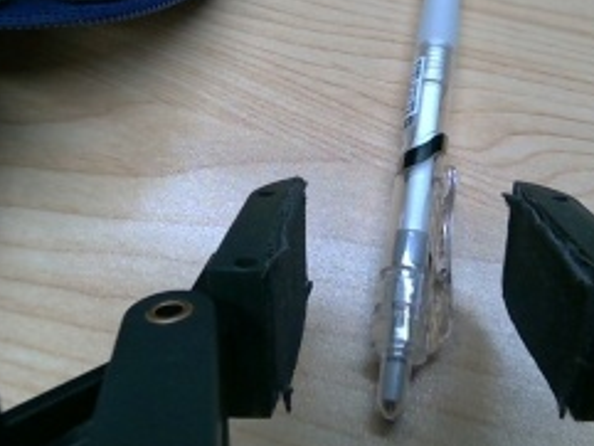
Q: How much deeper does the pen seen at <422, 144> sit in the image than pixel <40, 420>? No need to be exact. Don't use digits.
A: Six centimetres.
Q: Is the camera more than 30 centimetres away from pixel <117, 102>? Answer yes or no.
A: No.
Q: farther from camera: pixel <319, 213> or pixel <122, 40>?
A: Pixel <122, 40>.
